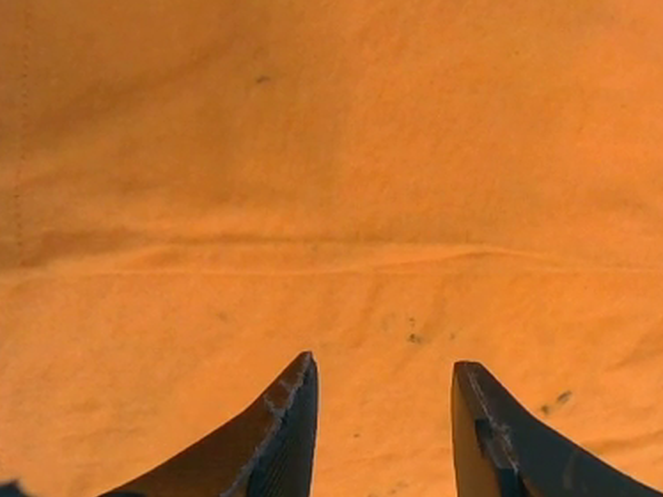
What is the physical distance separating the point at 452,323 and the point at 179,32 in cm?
13.5

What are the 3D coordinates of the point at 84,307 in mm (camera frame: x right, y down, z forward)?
(-66, 16, 193)

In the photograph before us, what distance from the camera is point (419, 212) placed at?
21.3 centimetres

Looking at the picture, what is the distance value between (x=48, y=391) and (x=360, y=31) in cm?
13.2

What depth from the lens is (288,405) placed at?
11.0 centimetres

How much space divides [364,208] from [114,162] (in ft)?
0.23

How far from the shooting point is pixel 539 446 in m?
0.09

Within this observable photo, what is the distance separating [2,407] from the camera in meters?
0.20

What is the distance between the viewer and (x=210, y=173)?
0.18 m

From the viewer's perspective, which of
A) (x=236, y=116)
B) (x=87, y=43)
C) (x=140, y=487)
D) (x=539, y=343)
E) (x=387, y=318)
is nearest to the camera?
(x=140, y=487)

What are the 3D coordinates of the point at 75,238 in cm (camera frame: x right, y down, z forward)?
(-6.3, -0.2, 18.0)

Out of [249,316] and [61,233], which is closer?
[61,233]

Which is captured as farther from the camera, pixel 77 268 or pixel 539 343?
pixel 539 343

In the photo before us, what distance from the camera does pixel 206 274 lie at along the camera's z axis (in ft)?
0.66

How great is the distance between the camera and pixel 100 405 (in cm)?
21.2

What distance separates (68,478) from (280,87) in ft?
0.46

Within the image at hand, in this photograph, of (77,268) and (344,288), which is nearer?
(77,268)

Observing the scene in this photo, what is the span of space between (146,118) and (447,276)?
0.11 meters

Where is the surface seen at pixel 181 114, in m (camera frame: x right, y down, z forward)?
(-0.036, -0.032, 0.173)

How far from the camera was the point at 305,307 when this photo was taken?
219 millimetres

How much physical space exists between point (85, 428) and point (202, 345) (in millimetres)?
44

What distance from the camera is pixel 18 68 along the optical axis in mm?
156

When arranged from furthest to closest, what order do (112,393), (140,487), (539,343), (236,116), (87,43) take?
(539,343) → (112,393) → (236,116) → (87,43) → (140,487)
